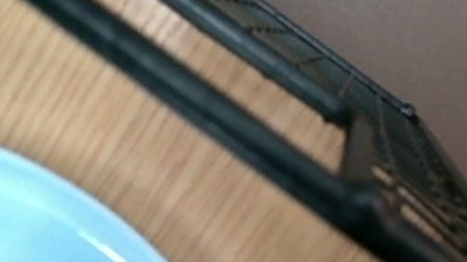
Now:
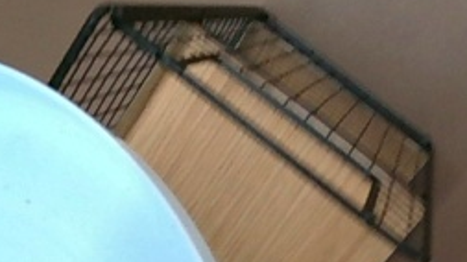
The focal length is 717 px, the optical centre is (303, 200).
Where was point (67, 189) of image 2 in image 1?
moved
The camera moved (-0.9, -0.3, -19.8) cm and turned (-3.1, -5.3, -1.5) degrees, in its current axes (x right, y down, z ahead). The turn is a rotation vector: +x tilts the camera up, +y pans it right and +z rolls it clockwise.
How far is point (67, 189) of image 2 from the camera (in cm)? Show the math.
Match in image 1: it moved, so can't triangulate
Depth by eye ≈ 17.6 cm
